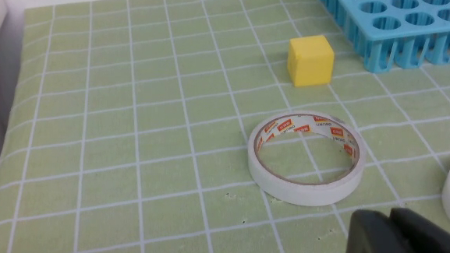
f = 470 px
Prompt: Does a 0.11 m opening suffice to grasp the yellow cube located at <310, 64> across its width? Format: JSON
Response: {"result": true}

